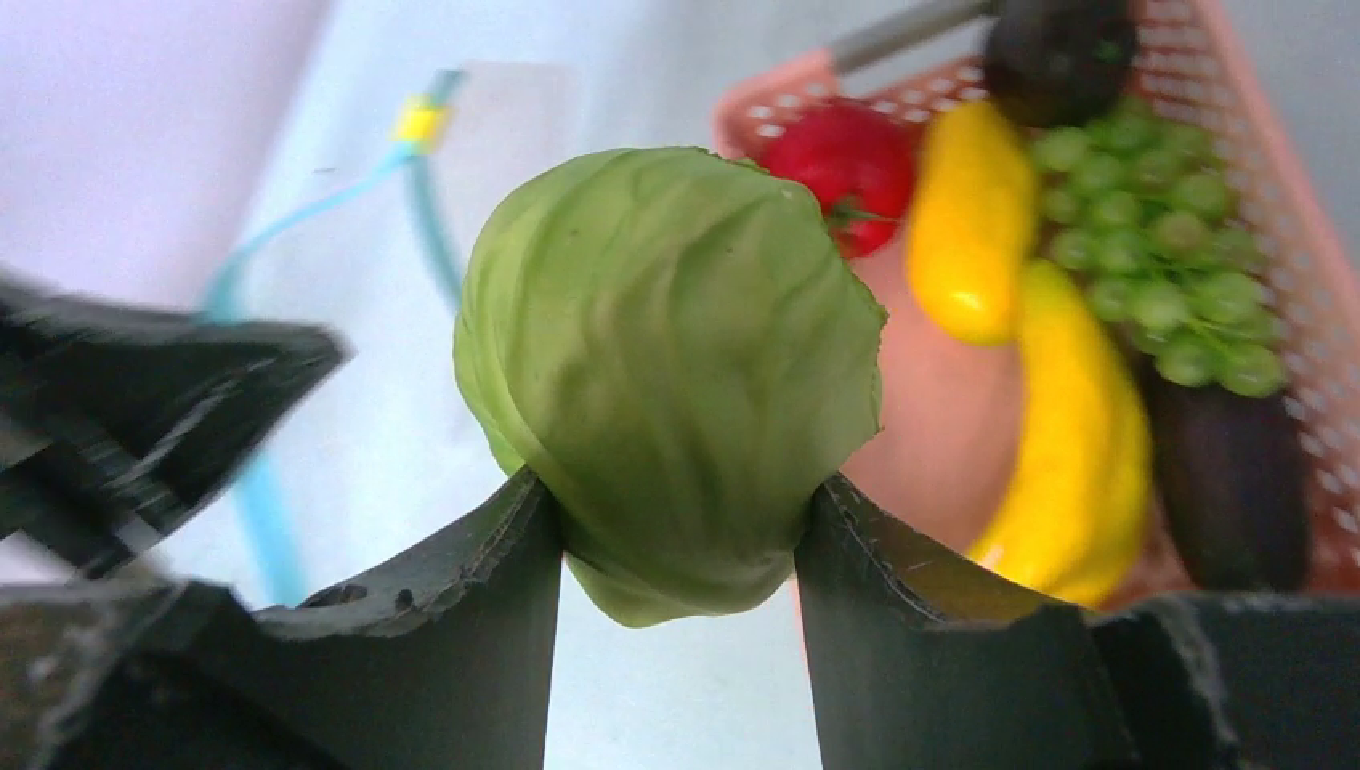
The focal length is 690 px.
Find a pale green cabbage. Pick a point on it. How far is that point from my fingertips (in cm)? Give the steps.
Where the fingertips would meet: at (683, 467), depth ≈ 14.9 cm
Pale green cabbage: at (672, 320), depth ≈ 10.8 cm
Ahead = object depth - fingertip depth = 10.8 - 14.9 = -4.1 cm
Right of the fingertips ≈ -0.1 cm
Down from the fingertips ≈ -2.8 cm
Distance = √(ahead² + right² + down²) = √((-4.1)² + (-0.1)² + (-2.8)²) = 5.0 cm
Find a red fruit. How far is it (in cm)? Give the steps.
Position in the image: (842, 151)
Opposite edges: (805, 114), (903, 218)
Apparent size = √((903 - 805)² + (218 - 114)²) = 143 px
Real size ≈ 7.1 cm
Distance from the camera = focal length · real size / apparent size = 690 · 7.1 / 143 = 34.3 cm
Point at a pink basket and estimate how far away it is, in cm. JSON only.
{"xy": [1197, 81], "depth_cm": 28.7}
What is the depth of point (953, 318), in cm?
31.8
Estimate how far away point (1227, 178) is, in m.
0.272
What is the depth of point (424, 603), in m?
0.071
